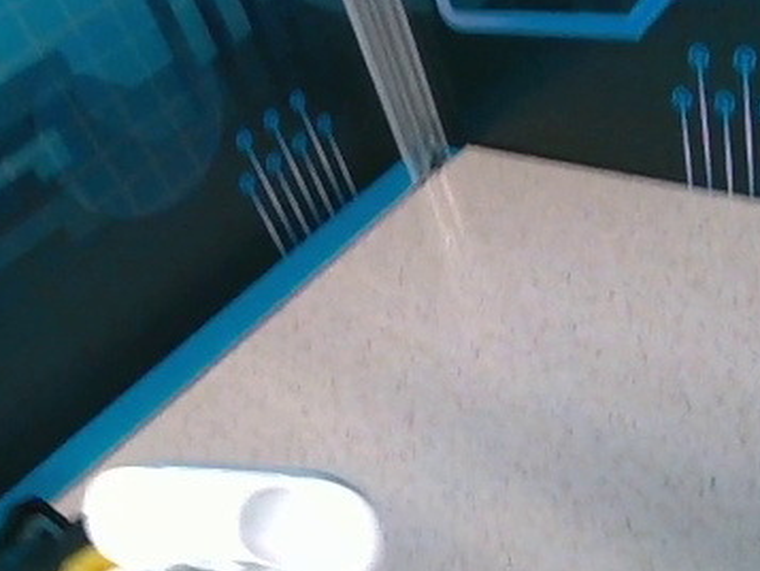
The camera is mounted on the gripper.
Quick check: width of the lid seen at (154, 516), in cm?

1.8 centimetres.

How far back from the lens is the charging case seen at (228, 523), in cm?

16.2 centimetres.

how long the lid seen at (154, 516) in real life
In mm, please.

61 millimetres.

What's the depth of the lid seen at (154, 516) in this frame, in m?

0.165 metres.

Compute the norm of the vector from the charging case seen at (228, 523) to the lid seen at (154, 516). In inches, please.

0.6 inches.

